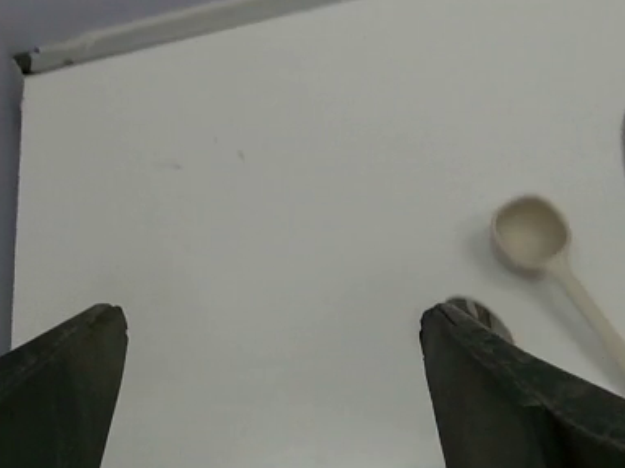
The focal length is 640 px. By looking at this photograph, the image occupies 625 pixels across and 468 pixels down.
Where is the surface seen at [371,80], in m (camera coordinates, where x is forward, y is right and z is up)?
(0.506, 0.046, 0.121)

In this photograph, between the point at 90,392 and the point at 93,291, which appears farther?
the point at 93,291

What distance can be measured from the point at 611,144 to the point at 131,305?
1.161 feet

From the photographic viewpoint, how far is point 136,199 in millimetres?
481

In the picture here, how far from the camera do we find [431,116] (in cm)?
48.2

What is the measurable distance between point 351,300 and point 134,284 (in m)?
0.154

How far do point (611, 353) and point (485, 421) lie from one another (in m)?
0.326

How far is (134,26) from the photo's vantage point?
59.0 cm

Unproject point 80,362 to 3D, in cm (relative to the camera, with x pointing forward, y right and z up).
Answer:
(11.9, -4.4, -2.4)

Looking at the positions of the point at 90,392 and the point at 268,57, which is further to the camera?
the point at 268,57

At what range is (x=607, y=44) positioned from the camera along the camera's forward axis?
49.3 cm

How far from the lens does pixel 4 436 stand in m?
0.089

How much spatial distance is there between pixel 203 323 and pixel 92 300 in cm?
8.5

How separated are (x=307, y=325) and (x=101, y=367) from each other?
29.0cm

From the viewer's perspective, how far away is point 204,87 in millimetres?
526

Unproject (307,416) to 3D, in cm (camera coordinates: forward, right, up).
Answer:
(38.9, -0.3, -11.2)

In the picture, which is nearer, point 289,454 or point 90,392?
point 90,392

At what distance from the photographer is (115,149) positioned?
0.508 m

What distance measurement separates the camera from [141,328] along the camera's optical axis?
0.431 metres

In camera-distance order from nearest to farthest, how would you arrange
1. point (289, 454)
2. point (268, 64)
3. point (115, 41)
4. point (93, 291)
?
point (289, 454)
point (93, 291)
point (268, 64)
point (115, 41)

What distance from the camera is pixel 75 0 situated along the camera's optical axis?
22.51 inches

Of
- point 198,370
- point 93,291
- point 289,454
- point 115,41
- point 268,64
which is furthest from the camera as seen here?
point 115,41

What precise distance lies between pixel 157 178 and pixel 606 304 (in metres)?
0.326
